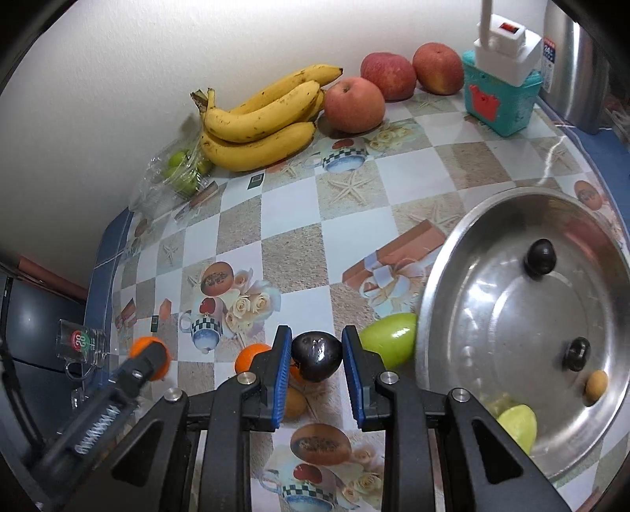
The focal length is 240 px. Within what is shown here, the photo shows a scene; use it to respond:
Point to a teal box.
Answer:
[500,98]

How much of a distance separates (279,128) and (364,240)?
0.574 ft

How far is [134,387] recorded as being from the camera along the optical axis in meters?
0.101

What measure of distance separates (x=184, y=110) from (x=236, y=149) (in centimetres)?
18.7

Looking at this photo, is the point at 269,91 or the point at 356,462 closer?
the point at 356,462

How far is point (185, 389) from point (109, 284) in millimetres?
373

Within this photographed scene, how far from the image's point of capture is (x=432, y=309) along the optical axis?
0.139m

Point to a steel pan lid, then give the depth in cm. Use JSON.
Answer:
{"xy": [512, 315], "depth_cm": 13.8}

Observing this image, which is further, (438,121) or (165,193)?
(165,193)

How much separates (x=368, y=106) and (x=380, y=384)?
0.257 metres

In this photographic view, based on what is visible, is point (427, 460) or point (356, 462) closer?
point (427, 460)

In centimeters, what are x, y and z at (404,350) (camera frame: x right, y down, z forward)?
(5.7, 5.0, 13.9)

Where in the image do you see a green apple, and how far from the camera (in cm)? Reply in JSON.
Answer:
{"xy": [390, 339], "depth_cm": 14.2}

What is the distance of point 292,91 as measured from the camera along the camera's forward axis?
8.91 inches

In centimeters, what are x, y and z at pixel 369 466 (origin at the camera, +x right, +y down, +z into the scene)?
(4.4, 15.3, 14.0)

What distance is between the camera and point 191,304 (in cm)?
26.5

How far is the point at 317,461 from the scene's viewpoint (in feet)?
0.510

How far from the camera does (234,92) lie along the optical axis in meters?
0.297

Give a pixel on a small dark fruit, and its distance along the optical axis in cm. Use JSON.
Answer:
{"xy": [316, 357], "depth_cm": 11.3}

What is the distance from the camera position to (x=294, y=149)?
26.5 centimetres

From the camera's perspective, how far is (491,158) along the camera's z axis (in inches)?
7.02
